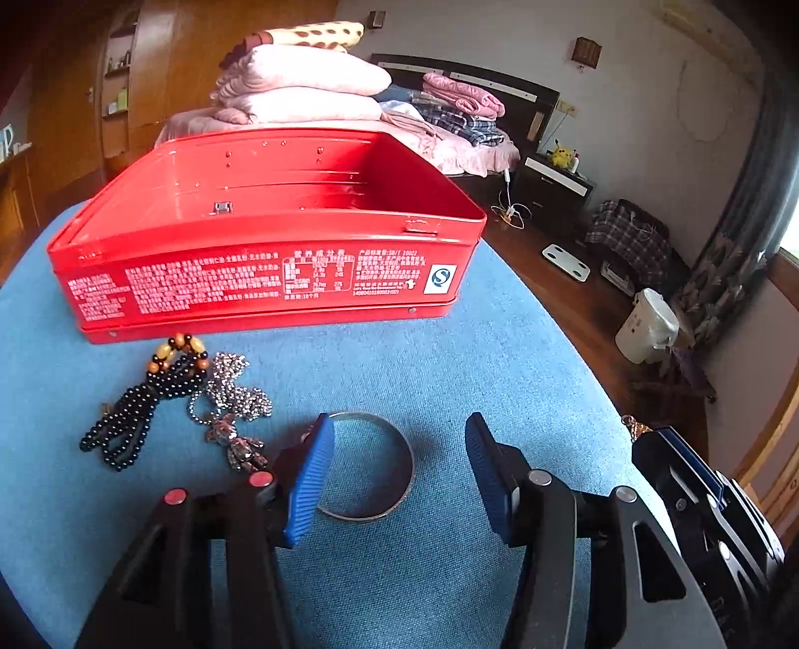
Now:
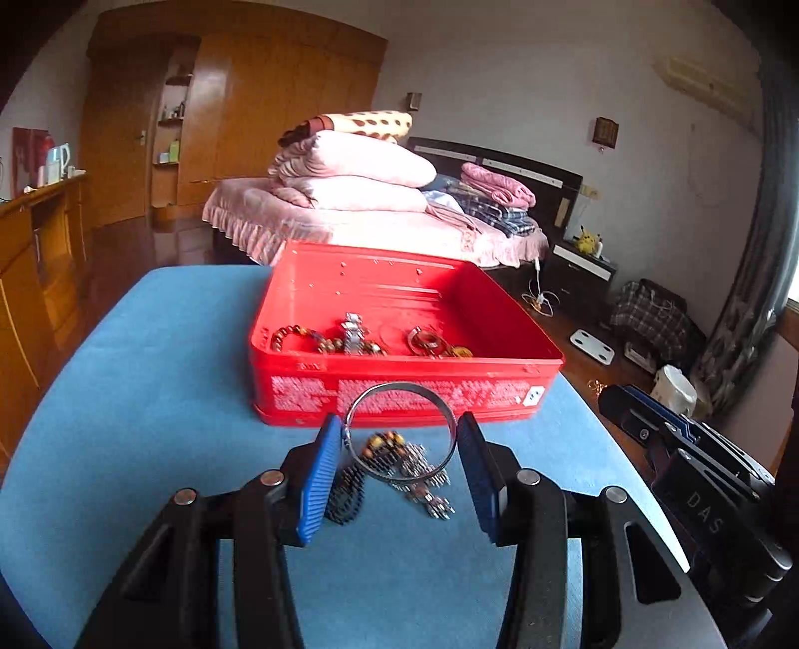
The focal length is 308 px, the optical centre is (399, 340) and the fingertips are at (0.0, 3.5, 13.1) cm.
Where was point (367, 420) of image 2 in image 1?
[174, 322]
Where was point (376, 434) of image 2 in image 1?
[168, 339]
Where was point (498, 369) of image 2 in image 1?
[361, 227]
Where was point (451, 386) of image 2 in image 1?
[279, 258]
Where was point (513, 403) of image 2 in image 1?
[402, 288]
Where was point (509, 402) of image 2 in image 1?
[395, 287]
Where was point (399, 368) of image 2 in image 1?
[194, 236]
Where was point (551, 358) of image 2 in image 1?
[462, 217]
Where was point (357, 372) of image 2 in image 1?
[140, 253]
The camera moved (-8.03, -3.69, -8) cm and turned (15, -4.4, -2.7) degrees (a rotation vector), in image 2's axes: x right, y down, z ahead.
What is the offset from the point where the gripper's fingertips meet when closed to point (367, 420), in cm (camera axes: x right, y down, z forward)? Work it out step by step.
Match in image 1: (174, 322)
Lens distortion: too large to triangulate
Depth ≈ 21.7 cm
Right of the camera ≈ -2.3 cm
Down from the camera ≈ 5.8 cm
From the fingertips = (right, down, depth) - fingertips = (-2.3, 5.8, 21.7) - (0.0, 3.5, 13.1) = (-2.3, 2.3, 8.6) cm
Is that point where the fingertips would close? no
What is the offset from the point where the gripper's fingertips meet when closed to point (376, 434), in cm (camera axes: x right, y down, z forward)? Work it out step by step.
Match in image 1: (168, 339)
Lens distortion: too large to triangulate
Depth ≈ 19.3 cm
Right of the camera ≈ -1.5 cm
Down from the camera ≈ 6.1 cm
From the fingertips = (right, down, depth) - fingertips = (-1.5, 6.1, 19.3) - (0.0, 3.5, 13.1) = (-1.5, 2.6, 6.2) cm
Is that point where the fingertips would close? no
